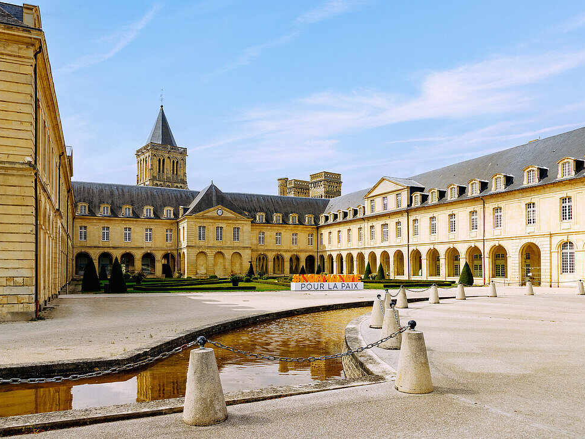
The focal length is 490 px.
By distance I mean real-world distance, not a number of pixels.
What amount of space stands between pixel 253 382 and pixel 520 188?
3013 cm

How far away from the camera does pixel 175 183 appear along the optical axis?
76.0 meters

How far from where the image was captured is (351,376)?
7350mm

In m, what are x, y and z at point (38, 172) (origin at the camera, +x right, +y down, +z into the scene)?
(-7.37, -1.35, 14.30)

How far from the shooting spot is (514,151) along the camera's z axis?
3587 centimetres

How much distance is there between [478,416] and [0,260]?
13.0 m

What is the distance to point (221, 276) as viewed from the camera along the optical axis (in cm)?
4895

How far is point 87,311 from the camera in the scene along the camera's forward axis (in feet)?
52.2

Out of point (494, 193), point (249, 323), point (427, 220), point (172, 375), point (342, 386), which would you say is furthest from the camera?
point (427, 220)

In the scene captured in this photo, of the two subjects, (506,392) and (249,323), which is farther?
(249,323)

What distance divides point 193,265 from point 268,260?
34.3 ft

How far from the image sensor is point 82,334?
34.7 feet

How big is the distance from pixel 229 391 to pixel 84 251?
46.6 meters

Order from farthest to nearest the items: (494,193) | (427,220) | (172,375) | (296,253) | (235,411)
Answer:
(296,253), (427,220), (494,193), (172,375), (235,411)

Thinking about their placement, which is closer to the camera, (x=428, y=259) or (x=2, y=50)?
(x=2, y=50)

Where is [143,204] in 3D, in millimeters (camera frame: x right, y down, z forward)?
(-15681, -1576, 51727)

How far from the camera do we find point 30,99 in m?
14.1

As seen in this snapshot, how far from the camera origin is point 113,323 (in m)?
12.7

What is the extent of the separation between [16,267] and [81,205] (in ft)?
123

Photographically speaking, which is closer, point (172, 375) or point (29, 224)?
point (172, 375)

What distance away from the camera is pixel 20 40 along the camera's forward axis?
13.8 m

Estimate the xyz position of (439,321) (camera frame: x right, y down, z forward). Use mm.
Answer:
(3705, 2570, 12243)

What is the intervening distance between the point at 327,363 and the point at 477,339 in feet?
10.3
